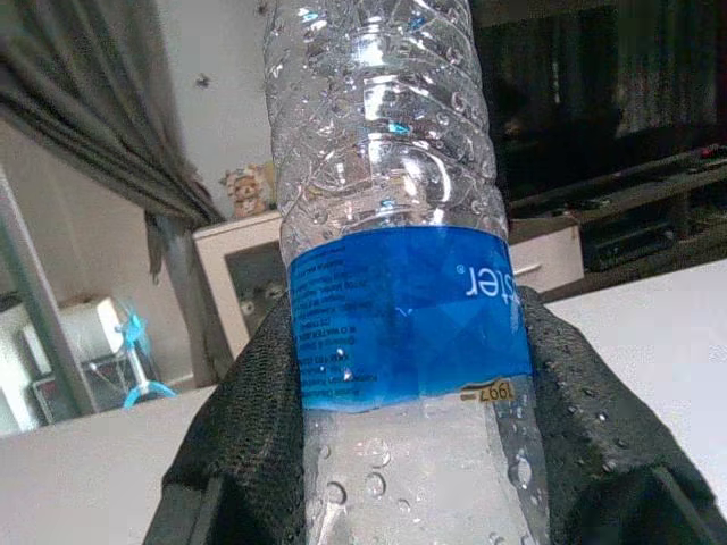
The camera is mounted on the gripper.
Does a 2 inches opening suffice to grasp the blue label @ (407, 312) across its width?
Yes
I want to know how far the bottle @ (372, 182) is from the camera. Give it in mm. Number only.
77
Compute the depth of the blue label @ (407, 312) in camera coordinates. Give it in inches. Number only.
2.7
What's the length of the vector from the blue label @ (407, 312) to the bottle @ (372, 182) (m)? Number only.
0.024
